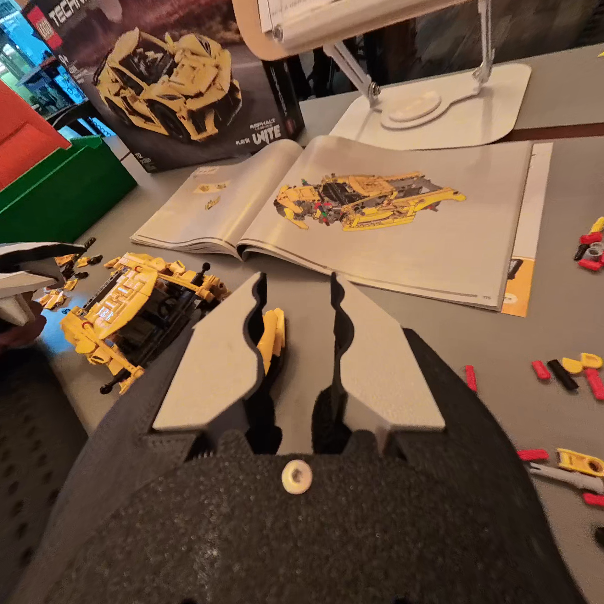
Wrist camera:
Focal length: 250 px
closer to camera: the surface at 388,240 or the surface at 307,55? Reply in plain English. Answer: Closer: the surface at 388,240
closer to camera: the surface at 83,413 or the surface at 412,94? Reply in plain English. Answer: Closer: the surface at 83,413
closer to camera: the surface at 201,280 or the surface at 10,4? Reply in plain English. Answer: Closer: the surface at 201,280
